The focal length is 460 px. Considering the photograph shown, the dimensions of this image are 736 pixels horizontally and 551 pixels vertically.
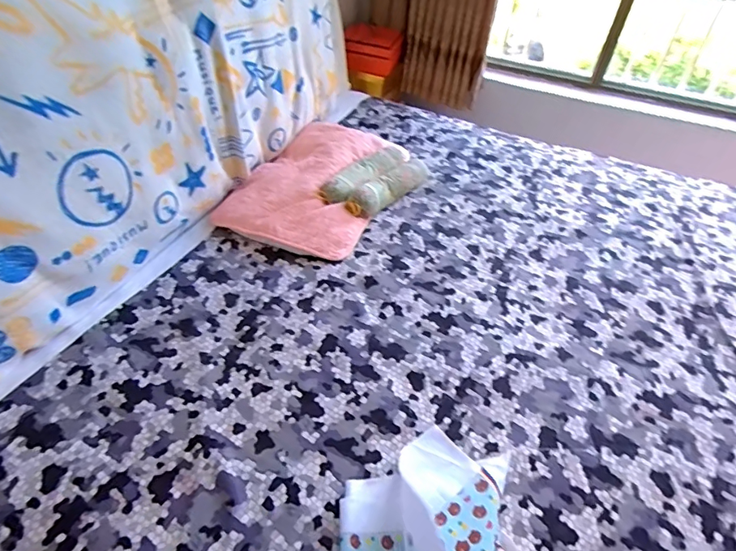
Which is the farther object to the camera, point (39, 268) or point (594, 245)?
point (594, 245)

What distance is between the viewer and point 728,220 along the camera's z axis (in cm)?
152.7

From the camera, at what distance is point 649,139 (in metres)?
2.424

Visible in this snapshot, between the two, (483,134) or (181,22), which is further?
(483,134)

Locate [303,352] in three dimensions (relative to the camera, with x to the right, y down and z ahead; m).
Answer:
(-0.142, 0.168, 1.016)

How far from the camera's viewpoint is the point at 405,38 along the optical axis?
2.308 m

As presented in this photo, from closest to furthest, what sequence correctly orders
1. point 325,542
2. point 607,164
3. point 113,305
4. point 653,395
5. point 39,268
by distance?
point 325,542 → point 39,268 → point 653,395 → point 113,305 → point 607,164

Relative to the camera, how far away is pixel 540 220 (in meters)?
1.456

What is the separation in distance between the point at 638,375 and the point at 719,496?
263mm

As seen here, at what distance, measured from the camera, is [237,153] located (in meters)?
1.340

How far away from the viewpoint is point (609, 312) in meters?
1.176

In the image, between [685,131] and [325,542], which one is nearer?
[325,542]

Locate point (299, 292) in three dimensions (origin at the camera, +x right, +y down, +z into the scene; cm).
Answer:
(-17.1, 4.4, 115.5)

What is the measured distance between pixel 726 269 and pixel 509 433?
3.046 ft

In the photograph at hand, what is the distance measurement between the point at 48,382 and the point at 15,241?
0.918 ft

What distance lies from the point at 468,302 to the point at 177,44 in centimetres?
92.8

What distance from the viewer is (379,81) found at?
226.2cm

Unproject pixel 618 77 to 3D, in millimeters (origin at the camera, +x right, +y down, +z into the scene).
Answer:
(1326, -1048, 2446)

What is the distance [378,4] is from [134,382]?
84.65 inches

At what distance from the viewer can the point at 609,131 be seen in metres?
2.434

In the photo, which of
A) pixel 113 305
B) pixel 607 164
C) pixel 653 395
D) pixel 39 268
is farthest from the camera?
pixel 607 164

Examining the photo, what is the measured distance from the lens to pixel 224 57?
119.7 cm

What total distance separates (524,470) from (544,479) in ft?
0.116
